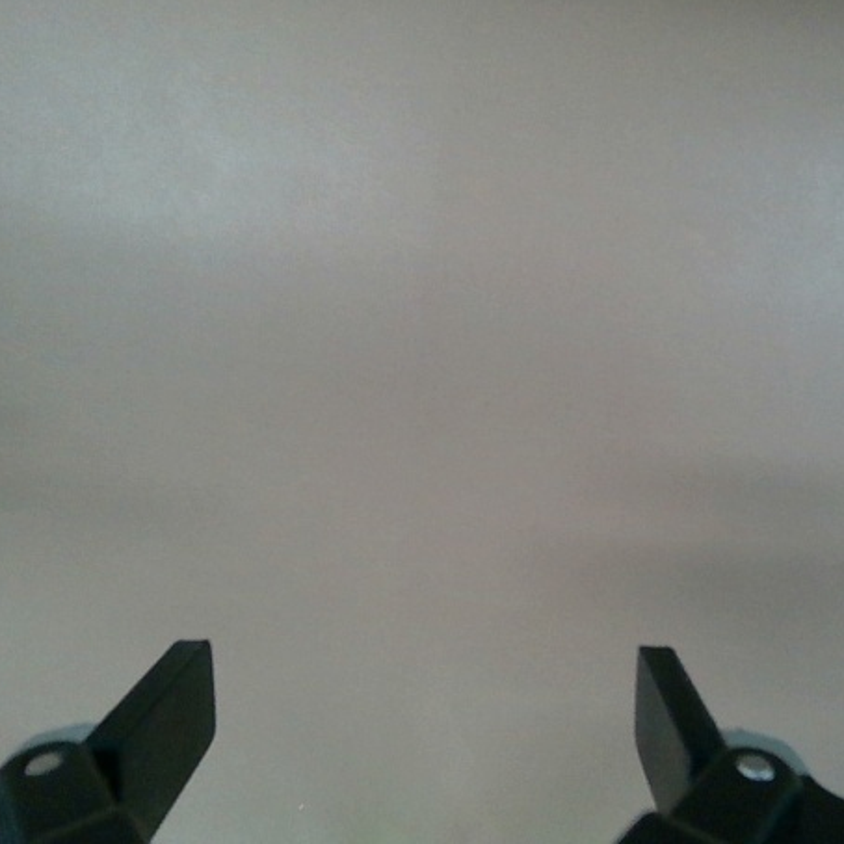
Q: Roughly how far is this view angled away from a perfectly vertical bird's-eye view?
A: Approximately 13°
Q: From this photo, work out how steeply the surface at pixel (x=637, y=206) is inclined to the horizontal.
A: Approximately 0°
